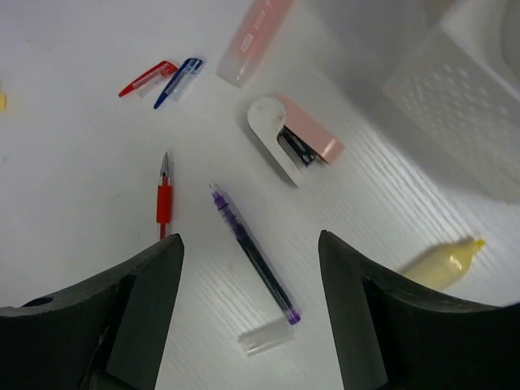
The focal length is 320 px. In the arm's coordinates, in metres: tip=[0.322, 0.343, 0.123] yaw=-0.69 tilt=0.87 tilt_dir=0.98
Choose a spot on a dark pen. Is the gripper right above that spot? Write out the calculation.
Dark pen: pixel (236, 232)
Spot straight below the gripper: (269, 221)
Offset right in the image: about -0.025 m
Offset up in the image: about -0.008 m
Image right, in the arm's axes = (cos(yaw), sin(yaw)) = (cos(-0.69), sin(-0.69)) = (0.771, -0.637)
Image up, in the arm's axes = (-sin(yaw), cos(yaw)) = (0.637, 0.771)
Move = offset right * image right + offset up * image up = -0.025 * (0.771, -0.637) + (-0.008) * (0.637, 0.771) = (-0.024, 0.010) m
Target = tip + move = (0.322, 0.343) + (-0.024, 0.010) = (0.298, 0.353) m
Distance to move = sqrt((-0.024)^2 + 0.010^2) = 0.026 m
Lined up (within 0.02 m)? 0.026 >= 0.02, so no
